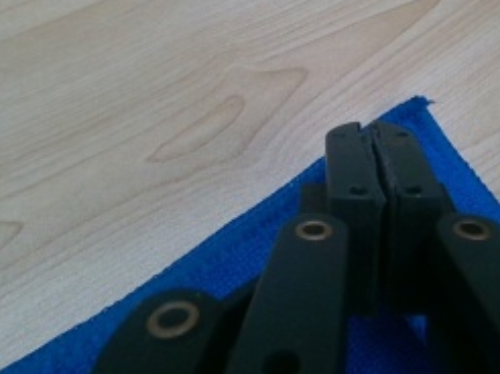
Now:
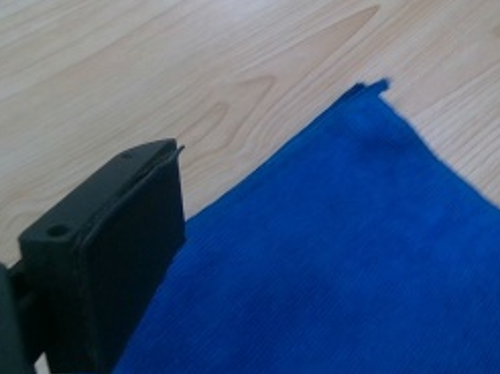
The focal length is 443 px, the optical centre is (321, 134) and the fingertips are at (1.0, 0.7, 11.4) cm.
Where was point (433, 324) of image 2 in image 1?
out of view
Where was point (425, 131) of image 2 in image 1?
[488, 166]
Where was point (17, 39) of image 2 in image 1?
out of view
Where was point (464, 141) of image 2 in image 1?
out of view
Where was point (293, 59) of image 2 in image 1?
[333, 50]
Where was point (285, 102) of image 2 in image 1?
[318, 106]
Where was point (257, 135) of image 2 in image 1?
[278, 145]
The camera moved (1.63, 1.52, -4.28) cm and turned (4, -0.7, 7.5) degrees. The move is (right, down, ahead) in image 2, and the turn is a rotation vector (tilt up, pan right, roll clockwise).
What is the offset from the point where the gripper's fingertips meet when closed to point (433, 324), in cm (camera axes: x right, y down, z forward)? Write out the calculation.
Match in image 1: out of view, so can't triangulate
Depth ≈ 15.2 cm
Right of the camera = (x - centre x) · depth / focal length = (433 - 321) · 15.2 / 443 = 3.8 cm
Down from the camera = (y - centre y) · depth / focal length = (324 - 134) · 15.2 / 443 = 6.5 cm
Offset = (right, down, depth) - fingertips = (3.8, 6.5, 15.2) - (1.0, 0.7, 11.4) = (2.8, 5.8, 3.8) cm
Would the fingertips close on that exact spot? no
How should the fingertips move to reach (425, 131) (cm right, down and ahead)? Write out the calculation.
Match in image 1: (488, 166)
Lens distortion: small
Corrected for the turn = (488, 166) rotated by (-4, 0.7, -7.5) degrees = (500, 175)
Disparity in x = 500 - 425 = 75 px
Pixels from centre = 500 - 321 = 179 px
Depth = (focal length · move right - pixels from centre · move ahead) / disparity = (443 · 1.63 - 179 · (-4.28)) / 75 = (722.09 - (-766.12)) / 75 = 1488.21 / 75 = 19.8 cm
Right of the camera = (x - centre x) · depth / focal length = (425 - 321) · 19.8 / 443 = 4.6 cm
Down from the camera = (y - centre y) · depth / focal length = (131 - 134) · 19.8 / 443 = -0.1 cm
Offset = (right, down, depth) - fingertips = (4.6, -0.1, 19.8) - (1.0, 0.7, 11.4) = (3.6, -0.8, 8.4) cm
Would the fingertips close on that exact spot? no
